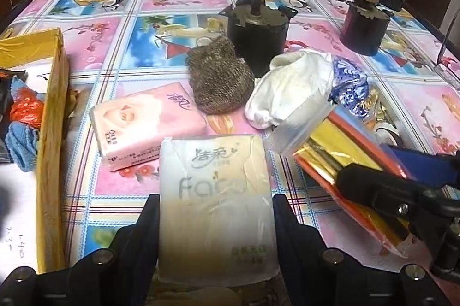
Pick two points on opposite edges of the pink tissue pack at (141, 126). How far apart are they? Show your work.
Actual size: about 7.6 cm
Edge pixels: (96, 140), (198, 110)
Size in pixels = sqrt((198 - 96)^2 + (140 - 110)^2) = 106 px
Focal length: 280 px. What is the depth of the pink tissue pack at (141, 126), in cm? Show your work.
Distance from the camera = focal length * actual size / size in pixels = 280 * 7.6 / 106 = 20.1 cm
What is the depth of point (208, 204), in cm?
11.0
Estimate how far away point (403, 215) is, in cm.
10.2
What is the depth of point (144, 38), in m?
0.32
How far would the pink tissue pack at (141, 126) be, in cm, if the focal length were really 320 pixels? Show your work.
Distance from the camera = focal length * actual size / size in pixels = 320 * 7.6 / 106 = 22.9 cm
